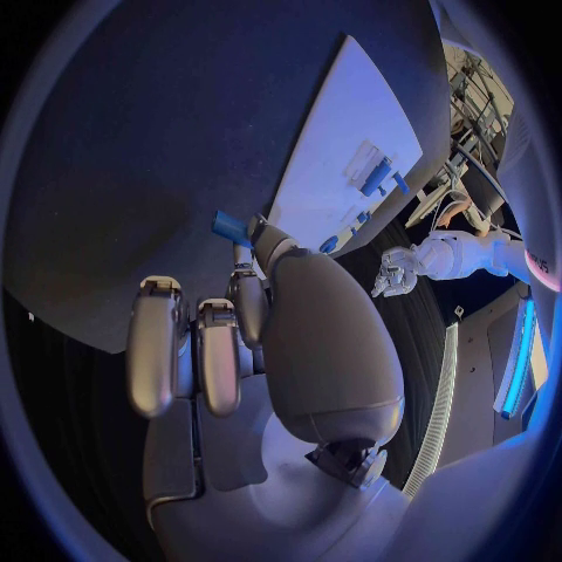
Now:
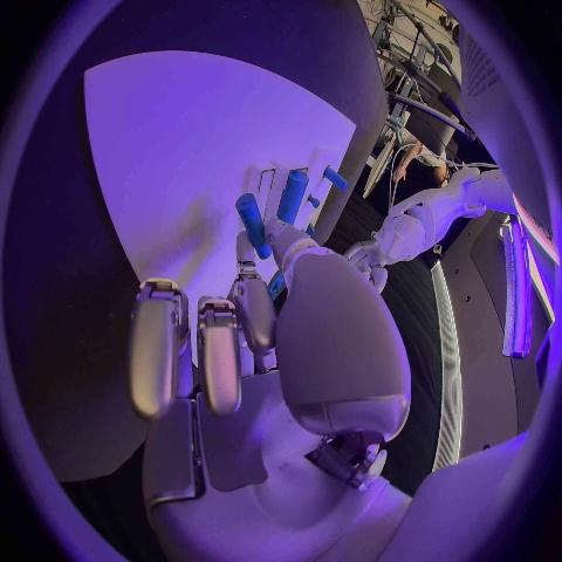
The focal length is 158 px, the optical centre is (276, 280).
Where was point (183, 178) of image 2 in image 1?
[345, 118]
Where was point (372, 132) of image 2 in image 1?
[432, 167]
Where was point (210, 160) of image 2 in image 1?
[357, 120]
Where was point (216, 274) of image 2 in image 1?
[315, 196]
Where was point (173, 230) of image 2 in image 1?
[325, 141]
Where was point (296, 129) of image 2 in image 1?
[392, 133]
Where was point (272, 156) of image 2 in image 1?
[377, 141]
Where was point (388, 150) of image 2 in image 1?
[439, 193]
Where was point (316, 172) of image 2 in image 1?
[390, 170]
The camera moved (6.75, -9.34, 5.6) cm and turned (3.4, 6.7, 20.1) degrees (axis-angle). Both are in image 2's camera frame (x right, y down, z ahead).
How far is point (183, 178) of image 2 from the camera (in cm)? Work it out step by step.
Match in image 1: (345, 118)
Lens distortion: too large to triangulate
Estimated depth ≈ 8.2 cm
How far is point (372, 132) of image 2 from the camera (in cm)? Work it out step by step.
Match in image 1: (432, 167)
Lens distortion: too large to triangulate
Estimated depth ≈ 36.6 cm
